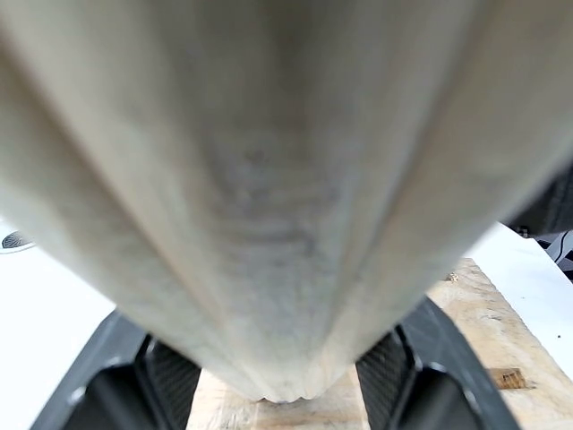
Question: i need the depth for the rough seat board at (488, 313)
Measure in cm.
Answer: 18.3

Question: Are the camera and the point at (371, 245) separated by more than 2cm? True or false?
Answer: True

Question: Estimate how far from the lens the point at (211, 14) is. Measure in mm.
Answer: 29

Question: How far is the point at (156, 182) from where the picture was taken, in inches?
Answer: 1.5

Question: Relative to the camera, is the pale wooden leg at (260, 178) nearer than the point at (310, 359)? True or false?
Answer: True

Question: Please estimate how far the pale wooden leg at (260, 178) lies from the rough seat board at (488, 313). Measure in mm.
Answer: 211

